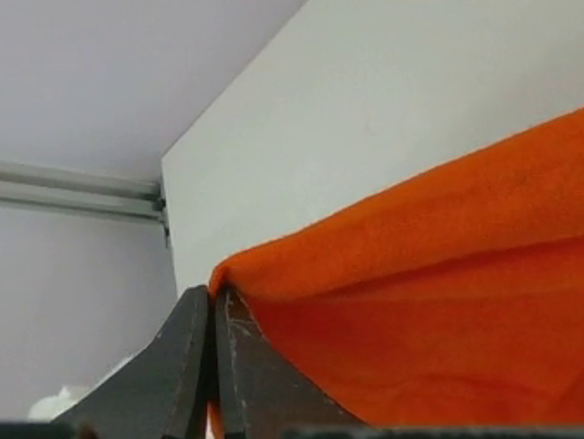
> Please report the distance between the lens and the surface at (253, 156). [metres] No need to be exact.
0.49 m
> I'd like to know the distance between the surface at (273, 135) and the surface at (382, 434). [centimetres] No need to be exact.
45 cm
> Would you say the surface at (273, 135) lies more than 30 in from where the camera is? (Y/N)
N
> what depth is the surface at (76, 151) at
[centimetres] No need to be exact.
58 cm
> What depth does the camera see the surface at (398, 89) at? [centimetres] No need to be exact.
38 cm
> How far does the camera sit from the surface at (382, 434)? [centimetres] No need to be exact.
3 cm
